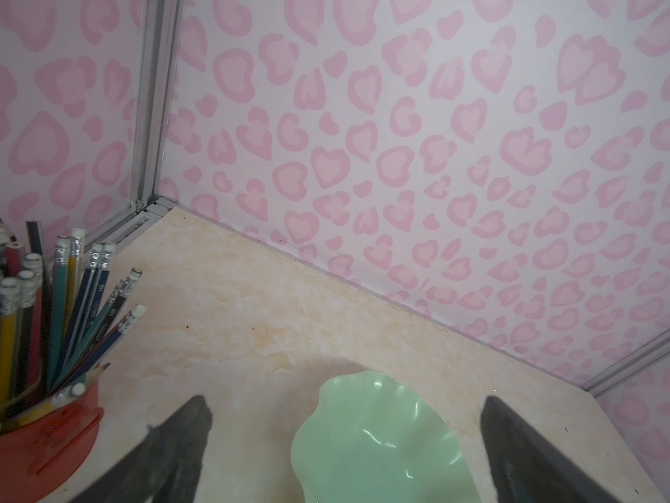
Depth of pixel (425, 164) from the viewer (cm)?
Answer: It's 51.0cm away.
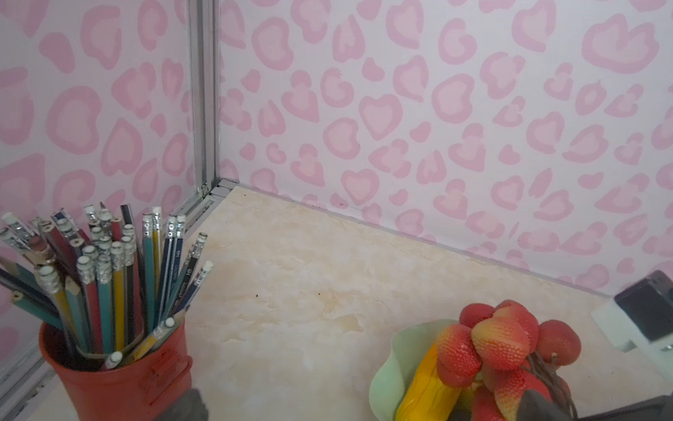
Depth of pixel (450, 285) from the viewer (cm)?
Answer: It's 54.3cm away.
